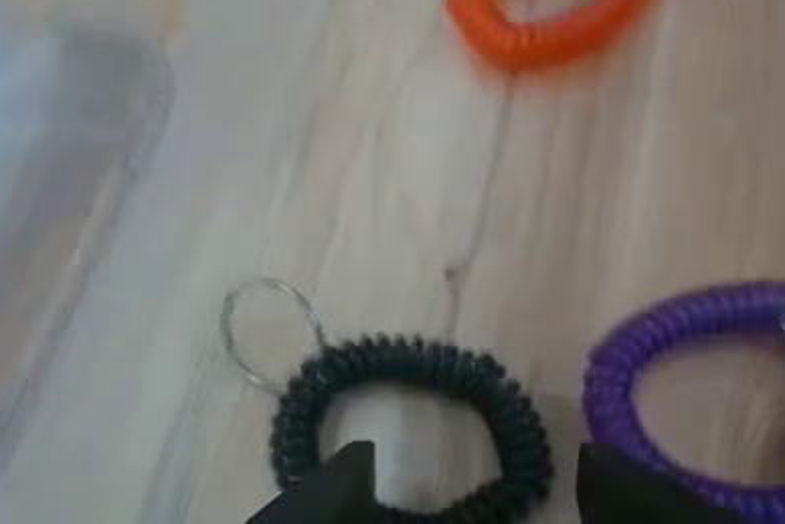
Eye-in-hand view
**How close are the fingertips to the black keychain at (411,446), distance-wise? Use meters.**
0.03 m.

